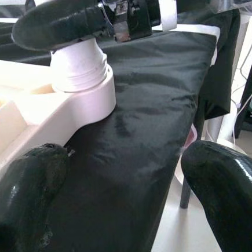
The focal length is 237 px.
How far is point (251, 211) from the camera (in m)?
0.063
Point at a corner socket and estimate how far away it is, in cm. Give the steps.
Pixel: (89, 87)
Endpoints: (51, 76), (106, 59)
Apparent size = √((106 − 51)² + (76 − 59)²) = 58 px
True size ≈ 4.8 cm
Depth = focal length × true size ÷ apparent size = 237 × 4.8 ÷ 58 = 19.6 cm
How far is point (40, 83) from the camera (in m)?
0.220
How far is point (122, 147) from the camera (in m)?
0.193
